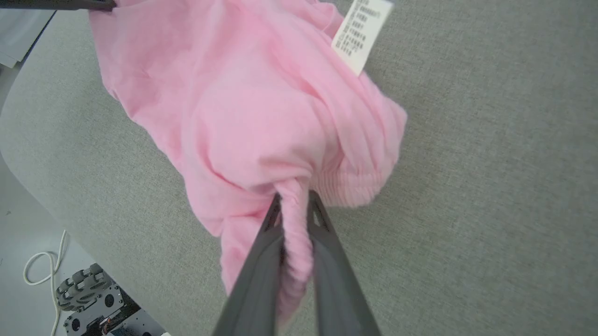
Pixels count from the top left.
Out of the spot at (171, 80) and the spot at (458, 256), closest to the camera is the spot at (458, 256).
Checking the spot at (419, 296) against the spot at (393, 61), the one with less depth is the spot at (419, 296).
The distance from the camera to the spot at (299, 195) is 9.1 cm.
